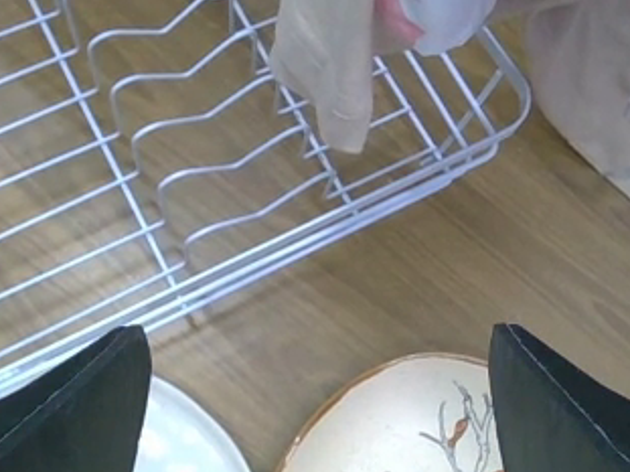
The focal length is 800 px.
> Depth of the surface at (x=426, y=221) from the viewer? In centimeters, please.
47.6
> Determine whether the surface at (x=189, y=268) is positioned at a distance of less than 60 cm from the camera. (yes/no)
Yes
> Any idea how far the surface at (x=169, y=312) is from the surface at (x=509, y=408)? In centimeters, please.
33.7
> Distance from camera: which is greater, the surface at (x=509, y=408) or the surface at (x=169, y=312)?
surface at (x=169, y=312)
